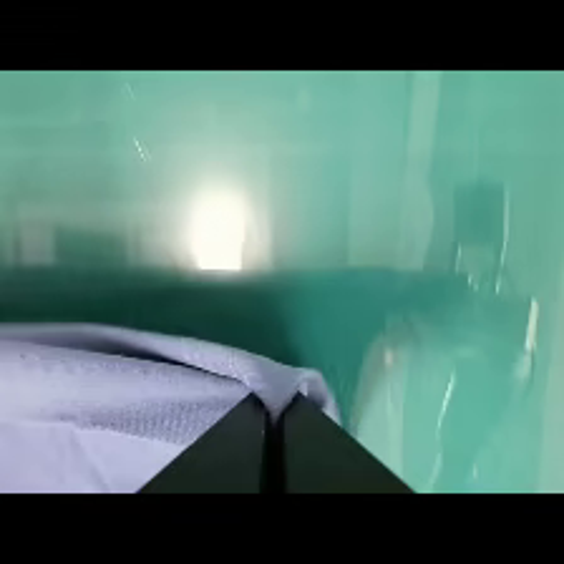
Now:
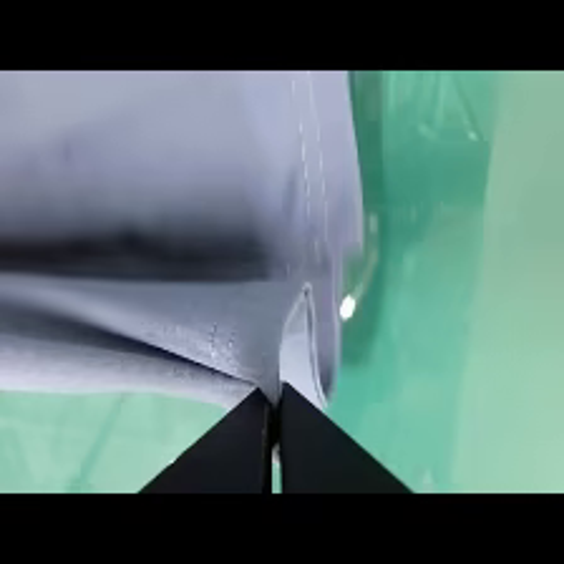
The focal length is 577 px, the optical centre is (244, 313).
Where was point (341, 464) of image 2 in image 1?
on the gripper
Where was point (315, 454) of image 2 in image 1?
on the gripper
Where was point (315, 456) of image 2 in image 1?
on the gripper
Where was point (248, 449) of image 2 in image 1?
on the gripper
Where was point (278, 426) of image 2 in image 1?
on the gripper
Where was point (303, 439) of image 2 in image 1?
on the gripper
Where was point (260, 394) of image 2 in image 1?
on the gripper
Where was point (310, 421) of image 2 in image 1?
on the gripper
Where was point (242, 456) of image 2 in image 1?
on the gripper
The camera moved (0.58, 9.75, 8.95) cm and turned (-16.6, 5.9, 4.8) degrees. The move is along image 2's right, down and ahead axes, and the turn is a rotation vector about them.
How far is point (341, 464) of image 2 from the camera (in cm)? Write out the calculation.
In image 1: it moves with the camera, so can't triangulate
Depth ≈ 11.3 cm
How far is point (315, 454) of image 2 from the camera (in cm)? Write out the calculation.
In image 1: it moves with the camera, so can't triangulate
Depth ≈ 11.8 cm
